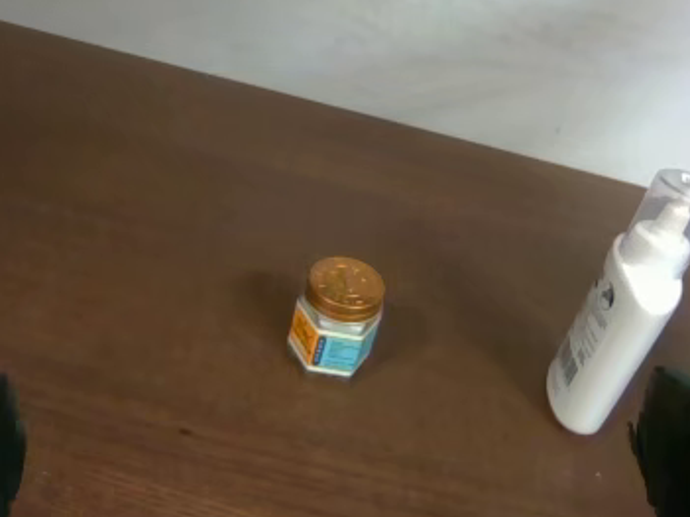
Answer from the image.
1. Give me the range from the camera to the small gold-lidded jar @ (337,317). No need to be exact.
That's 30 centimetres.
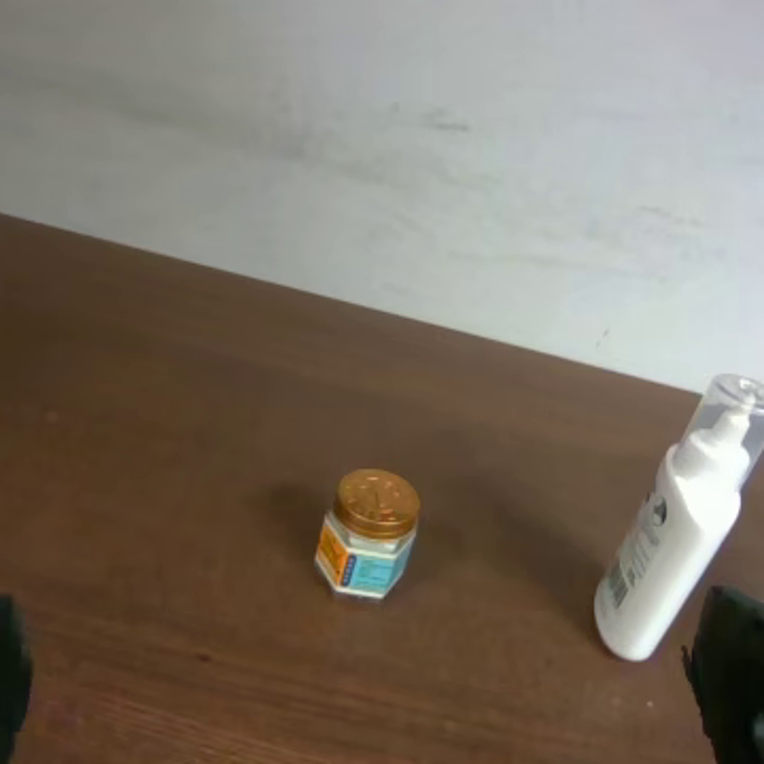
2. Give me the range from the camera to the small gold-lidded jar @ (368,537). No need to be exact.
That's 30 centimetres.
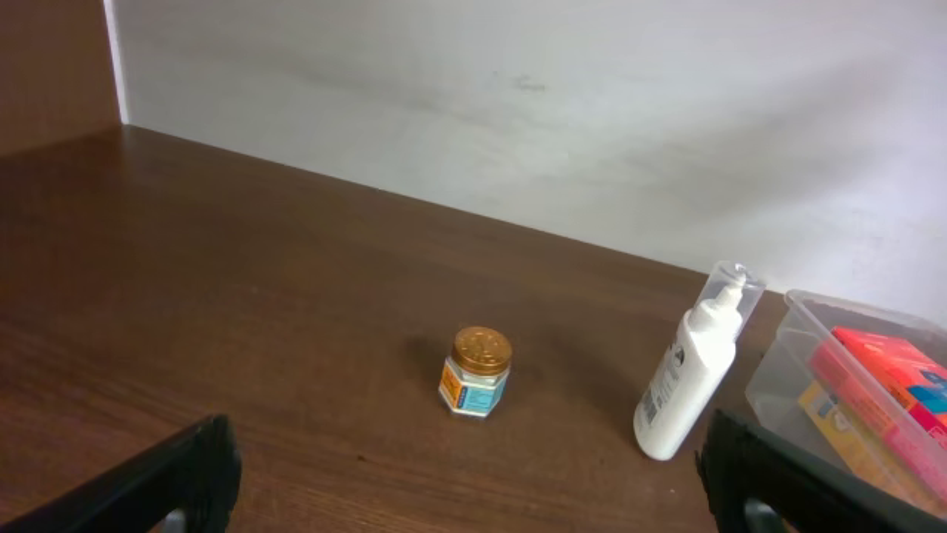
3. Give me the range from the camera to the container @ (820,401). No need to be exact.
That's 33 centimetres.
